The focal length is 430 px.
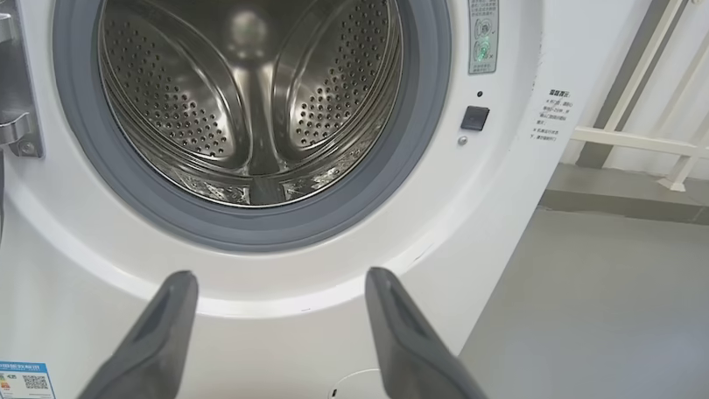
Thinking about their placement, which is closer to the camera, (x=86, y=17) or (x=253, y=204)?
(x=86, y=17)

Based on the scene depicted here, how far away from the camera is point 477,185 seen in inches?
17.48

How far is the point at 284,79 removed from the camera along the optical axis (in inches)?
26.63

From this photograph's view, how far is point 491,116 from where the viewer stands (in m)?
0.419

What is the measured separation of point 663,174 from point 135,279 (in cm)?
169.0

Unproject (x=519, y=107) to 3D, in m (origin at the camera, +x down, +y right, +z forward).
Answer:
(-0.081, 0.144, 0.407)

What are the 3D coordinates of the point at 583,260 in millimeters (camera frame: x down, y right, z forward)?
(153, 563, 1159)

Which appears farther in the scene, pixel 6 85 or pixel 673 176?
pixel 673 176

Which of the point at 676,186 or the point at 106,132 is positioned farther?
the point at 676,186

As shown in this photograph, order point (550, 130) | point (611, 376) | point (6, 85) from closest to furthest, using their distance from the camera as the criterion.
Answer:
point (6, 85) < point (550, 130) < point (611, 376)

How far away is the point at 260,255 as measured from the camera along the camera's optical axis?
441mm

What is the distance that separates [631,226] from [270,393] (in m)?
1.261

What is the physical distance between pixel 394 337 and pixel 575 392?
816 mm

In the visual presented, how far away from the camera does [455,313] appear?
0.516 m

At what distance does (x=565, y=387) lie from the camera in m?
0.763

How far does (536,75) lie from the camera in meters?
0.388

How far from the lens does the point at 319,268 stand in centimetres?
46.5

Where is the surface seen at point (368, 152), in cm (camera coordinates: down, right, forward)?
(-4.7, 1.3, 43.7)

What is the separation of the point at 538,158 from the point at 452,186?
80mm

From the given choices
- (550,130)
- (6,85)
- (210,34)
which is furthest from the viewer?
(210,34)

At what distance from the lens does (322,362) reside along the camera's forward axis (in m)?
0.512

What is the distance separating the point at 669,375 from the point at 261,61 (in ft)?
2.979

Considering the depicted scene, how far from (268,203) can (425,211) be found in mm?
164
